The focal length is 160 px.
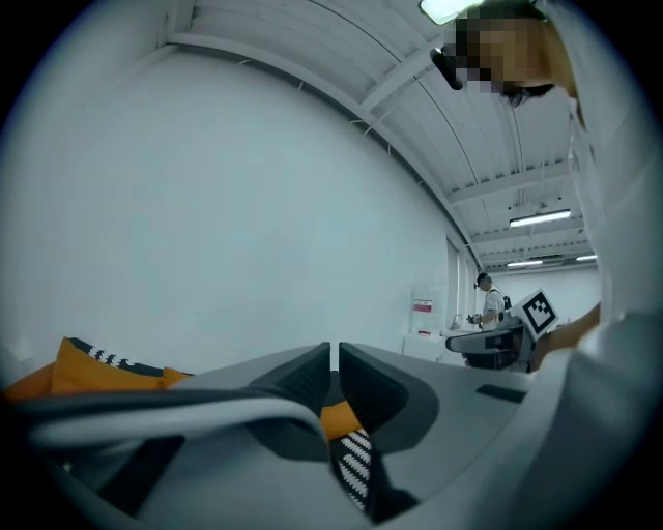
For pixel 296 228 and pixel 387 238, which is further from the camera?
pixel 387 238

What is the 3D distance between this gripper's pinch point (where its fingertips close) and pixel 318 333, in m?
0.78

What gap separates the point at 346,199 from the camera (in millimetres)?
1053

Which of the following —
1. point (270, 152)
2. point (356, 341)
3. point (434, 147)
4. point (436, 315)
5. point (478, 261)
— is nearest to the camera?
point (270, 152)

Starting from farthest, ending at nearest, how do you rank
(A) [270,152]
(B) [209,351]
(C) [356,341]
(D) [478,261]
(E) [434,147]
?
(D) [478,261]
(E) [434,147]
(C) [356,341]
(A) [270,152]
(B) [209,351]

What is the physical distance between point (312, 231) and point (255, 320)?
0.55 m

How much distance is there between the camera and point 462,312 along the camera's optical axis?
9.812ft

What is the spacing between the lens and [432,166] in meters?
1.69

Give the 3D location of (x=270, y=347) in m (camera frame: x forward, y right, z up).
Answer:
(0.670, -0.293, -0.391)

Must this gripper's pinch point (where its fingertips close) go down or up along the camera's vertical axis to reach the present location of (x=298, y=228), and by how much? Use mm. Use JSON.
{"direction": "up", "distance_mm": 259}

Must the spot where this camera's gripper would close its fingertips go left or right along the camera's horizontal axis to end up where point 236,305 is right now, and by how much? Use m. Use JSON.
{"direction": "left", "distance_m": 0.429}

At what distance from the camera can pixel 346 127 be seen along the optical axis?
46.82 inches

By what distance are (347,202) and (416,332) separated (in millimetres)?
1232

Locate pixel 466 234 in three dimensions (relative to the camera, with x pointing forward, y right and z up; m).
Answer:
(2.702, 2.871, 0.672)

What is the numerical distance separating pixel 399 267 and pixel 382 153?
4.139ft

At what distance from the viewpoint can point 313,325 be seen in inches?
31.74

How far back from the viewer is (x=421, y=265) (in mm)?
1552

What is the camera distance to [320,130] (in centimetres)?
100.8

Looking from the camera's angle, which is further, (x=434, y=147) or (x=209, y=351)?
(x=434, y=147)

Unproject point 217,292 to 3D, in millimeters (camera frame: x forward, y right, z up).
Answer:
(576, -493, -114)

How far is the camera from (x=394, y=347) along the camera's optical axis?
1.16 metres

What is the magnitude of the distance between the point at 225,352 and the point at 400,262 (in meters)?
1.39

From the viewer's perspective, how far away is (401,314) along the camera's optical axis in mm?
1254

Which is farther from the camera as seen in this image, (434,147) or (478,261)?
(478,261)

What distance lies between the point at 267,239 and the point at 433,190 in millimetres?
2312

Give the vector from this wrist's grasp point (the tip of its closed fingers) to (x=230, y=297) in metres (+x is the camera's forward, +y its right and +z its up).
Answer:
(0.495, -0.451, -0.086)

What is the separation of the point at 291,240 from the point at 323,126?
3.452ft
